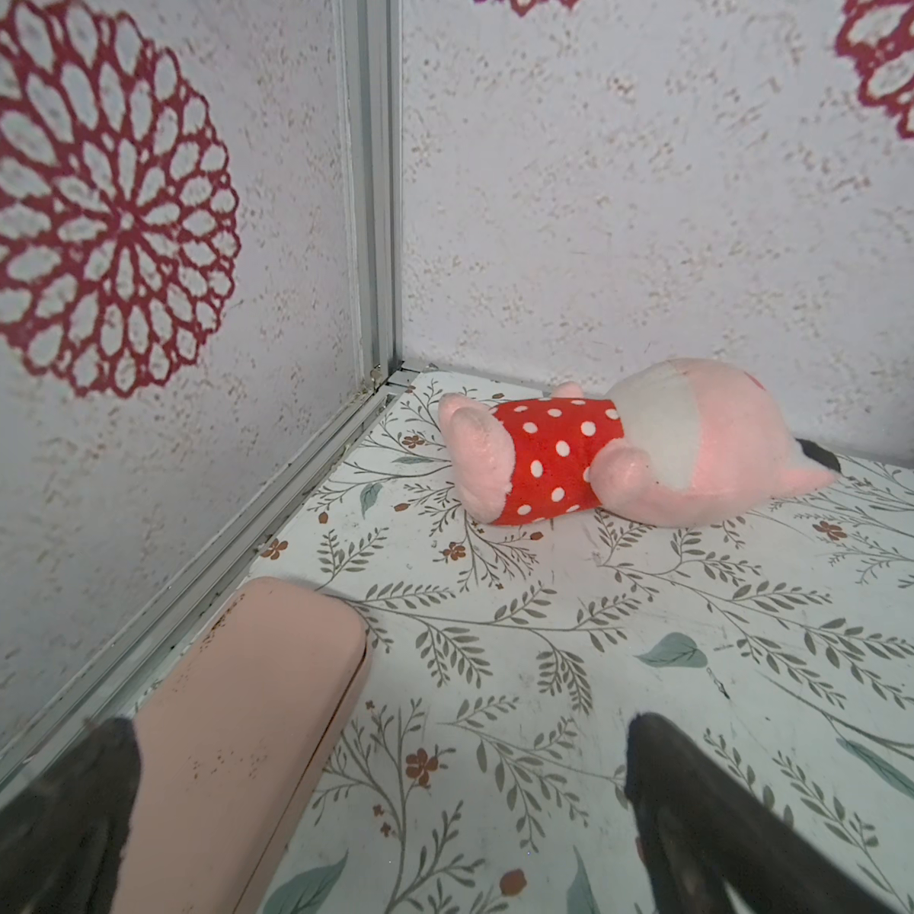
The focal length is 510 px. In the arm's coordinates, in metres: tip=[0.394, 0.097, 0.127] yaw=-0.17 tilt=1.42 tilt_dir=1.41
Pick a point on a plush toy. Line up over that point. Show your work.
Plush toy: pixel (611, 451)
Where the gripper would land: below the image
Error right in the image ≈ 0.115 m
Error up in the image ≈ 0.167 m
Image right, in the arm's axes = (cos(yaw), sin(yaw)) = (cos(-0.17), sin(-0.17)) = (0.986, -0.169)
Image up, in the arm's axes = (-sin(yaw), cos(yaw)) = (0.169, 0.986)
Move = error right · image right + error up · image up = 0.115 · (0.986, -0.169) + 0.167 · (0.169, 0.986) = (0.142, 0.145) m
Target = tip + move = (0.394, 0.097) + (0.142, 0.145) = (0.536, 0.242) m
Distance to move = √(0.142² + 0.145²) = 0.203 m
Lined up before moving (within 0.02 m)? 0.203 ≥ 0.02, so no
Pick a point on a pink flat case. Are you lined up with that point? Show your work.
Pink flat case: pixel (247, 711)
Where the gripper would land: below the image
Error right in the image ≈ -0.056 m
Error up in the image ≈ 0.060 m
Image right, in the arm's axes = (cos(yaw), sin(yaw)) = (cos(-0.17), sin(-0.17)) = (0.986, -0.169)
Image up, in the arm's axes = (-sin(yaw), cos(yaw)) = (0.169, 0.986)
Move = error right · image right + error up · image up = -0.056 · (0.986, -0.169) + 0.060 · (0.169, 0.986) = (-0.045, 0.069) m
Target = tip + move = (0.394, 0.097) + (-0.045, 0.069) = (0.349, 0.166) m
Distance to move = √((-0.045)² + 0.069²) = 0.082 m
Lined up (within 0.02 m)? 0.082 ≥ 0.02, so no
